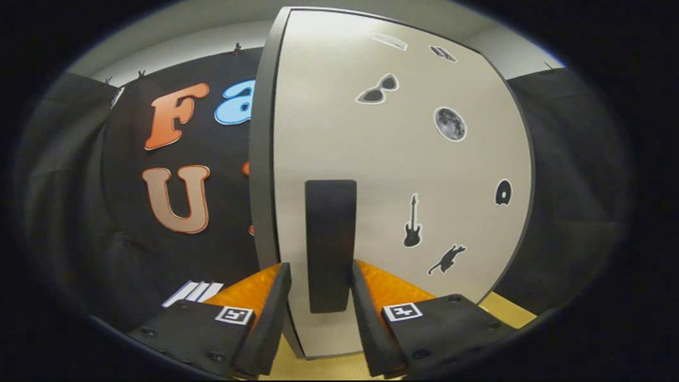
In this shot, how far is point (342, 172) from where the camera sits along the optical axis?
0.500ft

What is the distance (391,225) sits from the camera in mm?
169

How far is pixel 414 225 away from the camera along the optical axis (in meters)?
0.175

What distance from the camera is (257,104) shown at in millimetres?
133

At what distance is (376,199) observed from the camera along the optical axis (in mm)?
163

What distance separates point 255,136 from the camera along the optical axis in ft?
0.446

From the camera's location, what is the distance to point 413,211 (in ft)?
0.567

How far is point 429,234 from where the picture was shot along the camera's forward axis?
18.1 centimetres

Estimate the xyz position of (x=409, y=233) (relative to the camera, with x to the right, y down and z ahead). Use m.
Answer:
(0.062, 0.042, 0.175)

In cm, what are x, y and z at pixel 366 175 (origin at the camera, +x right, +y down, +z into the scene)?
(2.0, -1.4, 15.8)
